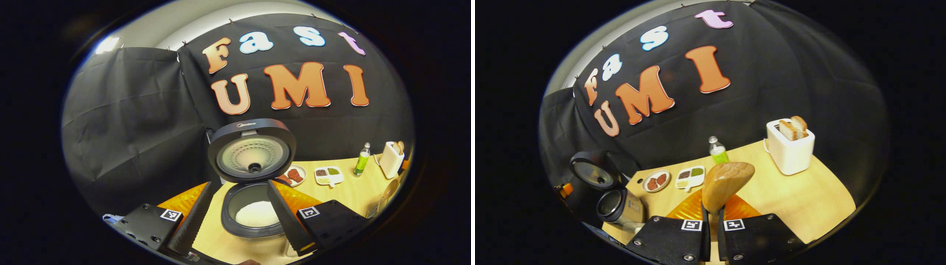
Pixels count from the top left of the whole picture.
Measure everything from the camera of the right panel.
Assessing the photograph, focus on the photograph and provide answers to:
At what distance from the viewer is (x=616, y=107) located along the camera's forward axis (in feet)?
1.967

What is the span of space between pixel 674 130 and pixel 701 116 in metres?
0.193

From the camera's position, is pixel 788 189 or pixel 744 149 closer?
pixel 788 189

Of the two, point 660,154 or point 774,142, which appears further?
point 660,154

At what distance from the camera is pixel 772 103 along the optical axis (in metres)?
0.560

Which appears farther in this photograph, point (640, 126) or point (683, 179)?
point (640, 126)

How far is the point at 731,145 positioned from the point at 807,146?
1.505 feet

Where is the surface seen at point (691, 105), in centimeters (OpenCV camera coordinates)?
(-9.4, -15.8, 59.5)

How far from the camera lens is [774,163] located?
0.427 metres

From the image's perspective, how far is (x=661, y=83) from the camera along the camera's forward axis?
1.772ft

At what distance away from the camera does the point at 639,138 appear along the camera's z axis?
27.46 inches

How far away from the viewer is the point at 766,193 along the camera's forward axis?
0.997ft

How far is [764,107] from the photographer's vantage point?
0.574m

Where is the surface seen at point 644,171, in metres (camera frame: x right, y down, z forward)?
(-0.537, 0.348, 0.806)

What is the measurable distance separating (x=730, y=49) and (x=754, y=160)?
2.073 ft

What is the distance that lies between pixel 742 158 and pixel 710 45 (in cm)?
67.6

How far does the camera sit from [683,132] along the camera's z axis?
665mm

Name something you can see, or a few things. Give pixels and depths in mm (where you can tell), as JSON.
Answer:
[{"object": "bench", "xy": [806, 206]}, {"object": "round plate", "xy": [655, 180], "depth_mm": 586}, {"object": "wooden spoon", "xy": [725, 183], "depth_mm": 76}, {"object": "white toaster", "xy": [790, 148], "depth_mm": 275}, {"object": "cooker", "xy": [618, 206]}]
